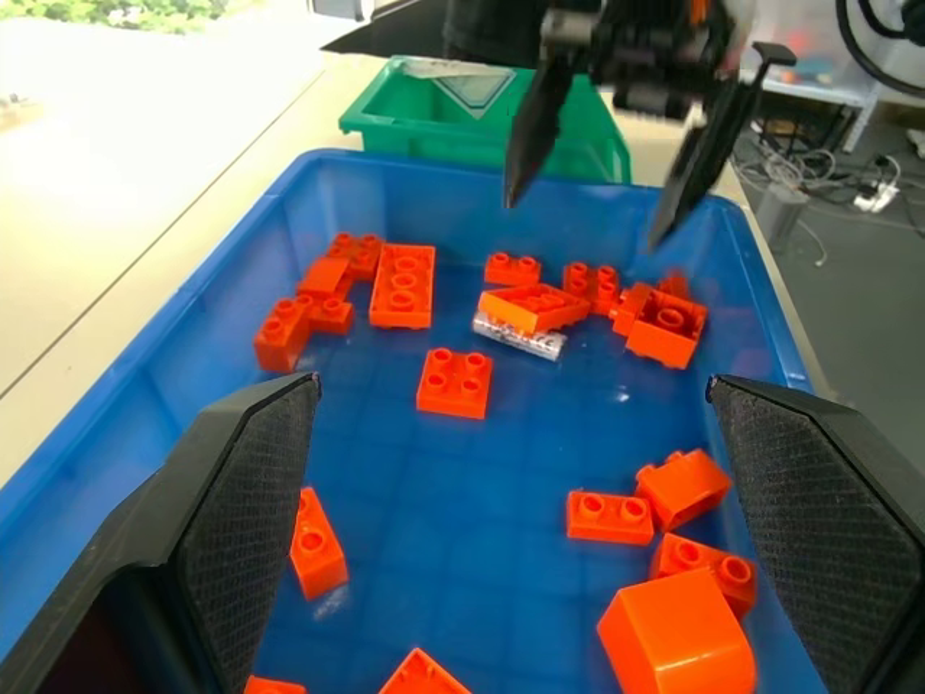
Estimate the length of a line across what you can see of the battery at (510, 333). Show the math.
True size ≈ 4.5 cm
Opposite edges: (473, 322), (560, 349)
Size in pixels = √((560 − 473)² + (349 − 322)²) = 91 px
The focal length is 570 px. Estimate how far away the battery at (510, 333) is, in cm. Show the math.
Depth = focal length × true size / size in pixels = 570 × 4.5 / 91 = 28.2 cm
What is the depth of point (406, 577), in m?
0.199
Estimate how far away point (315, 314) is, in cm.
28.4
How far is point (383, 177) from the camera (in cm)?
31.1
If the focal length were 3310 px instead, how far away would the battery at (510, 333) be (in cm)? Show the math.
Depth = focal length × true size / size in pixels = 3310 × 4.5 / 91 = 163.7 cm
